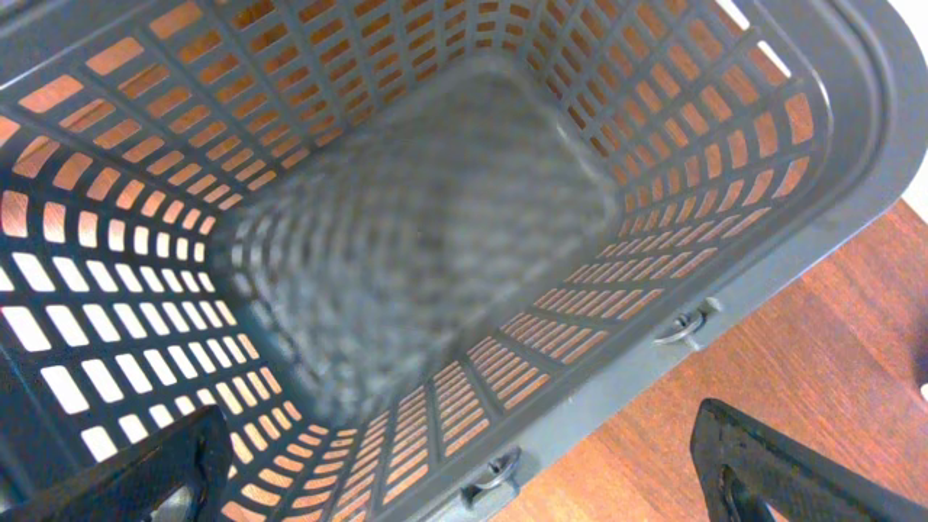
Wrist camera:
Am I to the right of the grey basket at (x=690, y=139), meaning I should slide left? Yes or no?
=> no
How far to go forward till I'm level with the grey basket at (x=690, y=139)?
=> Close to 273 millimetres.
